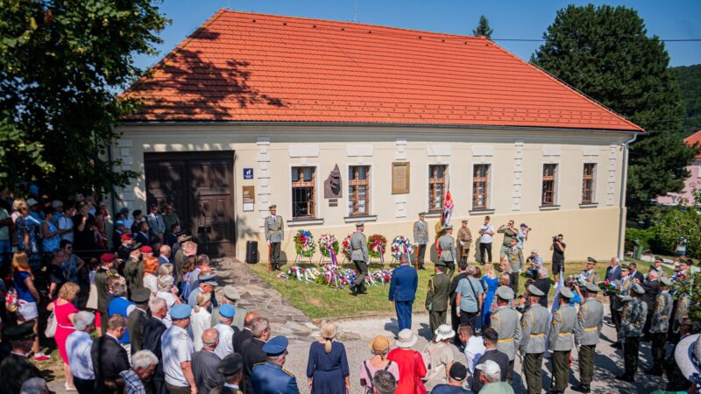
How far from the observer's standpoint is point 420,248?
666 inches

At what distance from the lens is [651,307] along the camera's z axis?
33.6ft

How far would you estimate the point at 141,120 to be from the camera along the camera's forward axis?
13641mm

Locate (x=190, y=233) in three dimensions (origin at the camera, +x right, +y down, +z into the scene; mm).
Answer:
(-4678, 1064, 14859)

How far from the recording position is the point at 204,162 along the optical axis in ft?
48.9

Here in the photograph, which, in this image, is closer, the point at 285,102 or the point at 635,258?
the point at 285,102

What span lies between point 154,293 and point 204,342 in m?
2.29

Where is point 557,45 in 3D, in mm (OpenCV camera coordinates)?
(13693, -10045, 33562)

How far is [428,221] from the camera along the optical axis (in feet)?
60.5

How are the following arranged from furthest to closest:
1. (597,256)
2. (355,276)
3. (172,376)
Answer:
(597,256) → (355,276) → (172,376)

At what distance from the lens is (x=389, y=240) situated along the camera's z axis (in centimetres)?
1764

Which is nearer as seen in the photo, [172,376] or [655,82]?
[172,376]

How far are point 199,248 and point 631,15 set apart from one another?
30.2 meters

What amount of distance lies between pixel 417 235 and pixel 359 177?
2811 mm

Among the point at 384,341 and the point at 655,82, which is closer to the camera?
the point at 384,341

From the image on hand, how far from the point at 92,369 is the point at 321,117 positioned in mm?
11641

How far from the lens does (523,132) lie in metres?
20.0

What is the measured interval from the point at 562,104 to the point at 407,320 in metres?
15.6

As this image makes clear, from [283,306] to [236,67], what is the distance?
865cm

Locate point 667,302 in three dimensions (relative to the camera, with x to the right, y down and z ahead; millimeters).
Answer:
(6041, 2014, 9688)

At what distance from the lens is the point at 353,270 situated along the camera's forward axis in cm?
1459

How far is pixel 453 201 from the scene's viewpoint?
18.8 m

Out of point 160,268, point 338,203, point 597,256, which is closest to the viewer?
point 160,268
